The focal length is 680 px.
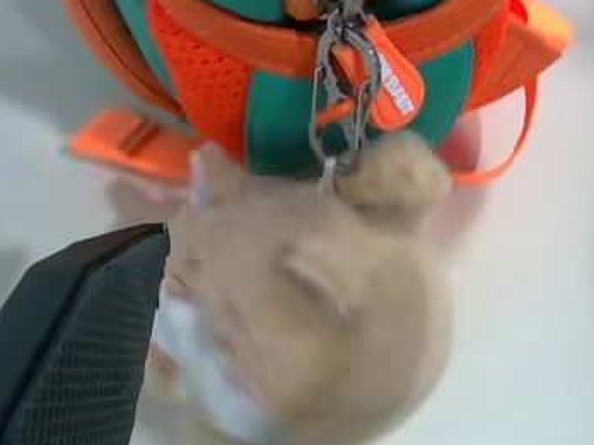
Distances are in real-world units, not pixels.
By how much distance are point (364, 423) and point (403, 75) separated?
2.51 inches

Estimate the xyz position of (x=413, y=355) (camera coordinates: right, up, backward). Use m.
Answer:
(0.021, -0.024, -0.121)

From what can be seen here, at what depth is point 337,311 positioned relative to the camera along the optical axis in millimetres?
119

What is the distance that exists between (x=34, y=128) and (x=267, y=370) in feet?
0.419

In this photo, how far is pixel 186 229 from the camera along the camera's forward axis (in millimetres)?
136

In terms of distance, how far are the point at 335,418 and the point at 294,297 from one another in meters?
0.024

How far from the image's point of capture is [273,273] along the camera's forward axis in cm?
12.3

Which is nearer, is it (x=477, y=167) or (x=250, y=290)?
(x=250, y=290)

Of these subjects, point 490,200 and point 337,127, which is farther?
point 490,200

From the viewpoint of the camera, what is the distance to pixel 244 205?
0.132 metres

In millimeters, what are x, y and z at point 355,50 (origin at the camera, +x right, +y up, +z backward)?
(9, 27, -105)

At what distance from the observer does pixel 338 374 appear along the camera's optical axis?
0.119 meters

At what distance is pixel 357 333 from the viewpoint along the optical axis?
0.388 feet

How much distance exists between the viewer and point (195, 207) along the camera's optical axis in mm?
141

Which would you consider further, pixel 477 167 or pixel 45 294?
pixel 477 167

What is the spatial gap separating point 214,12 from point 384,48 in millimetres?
29

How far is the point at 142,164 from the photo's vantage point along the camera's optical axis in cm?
19.0

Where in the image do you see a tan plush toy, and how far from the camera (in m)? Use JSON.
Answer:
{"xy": [297, 317], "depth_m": 0.121}
